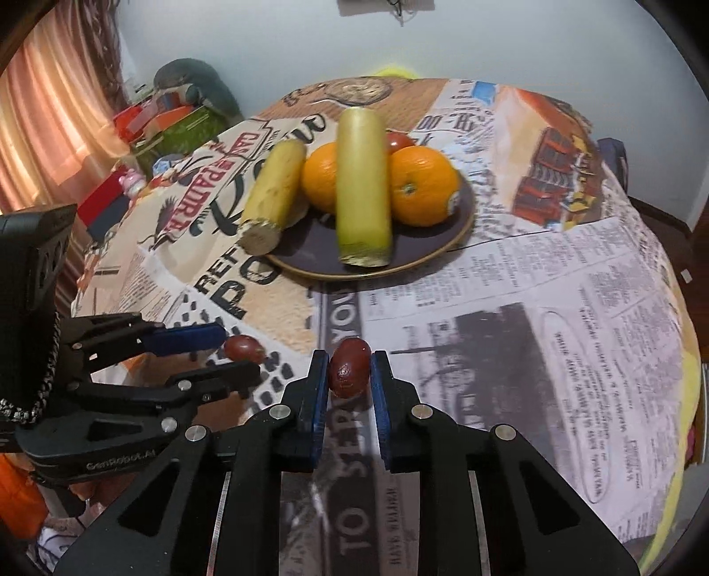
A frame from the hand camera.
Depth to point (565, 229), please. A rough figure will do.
7 in
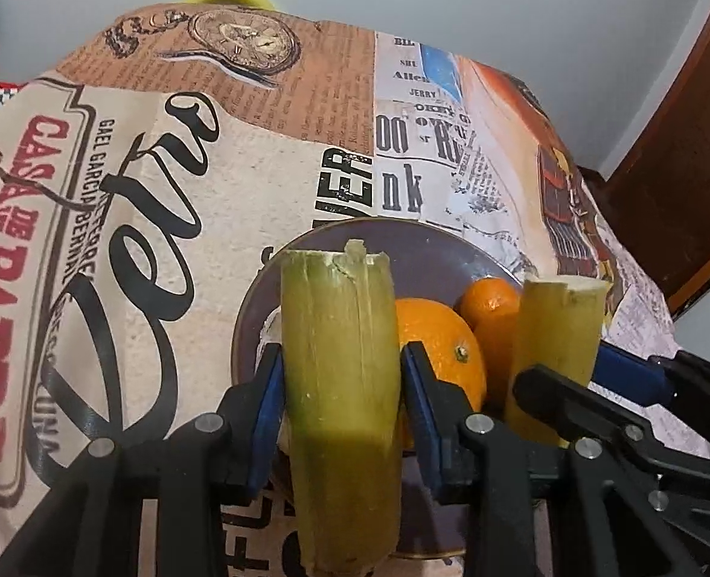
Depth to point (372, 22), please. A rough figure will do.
38 in
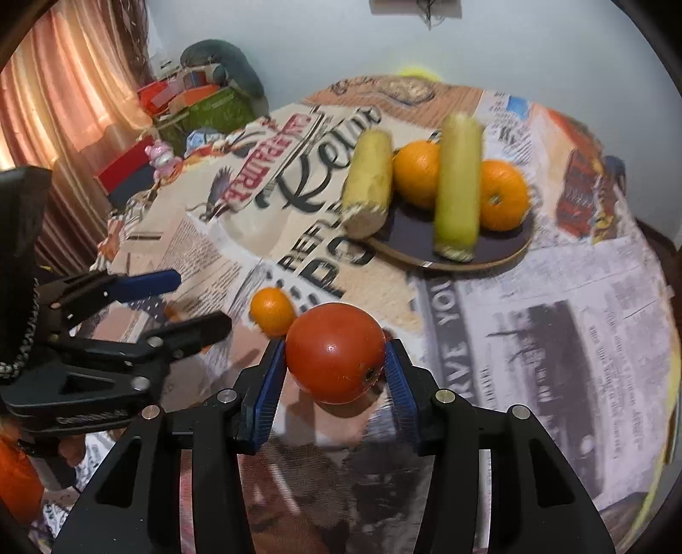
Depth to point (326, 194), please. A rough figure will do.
11 in
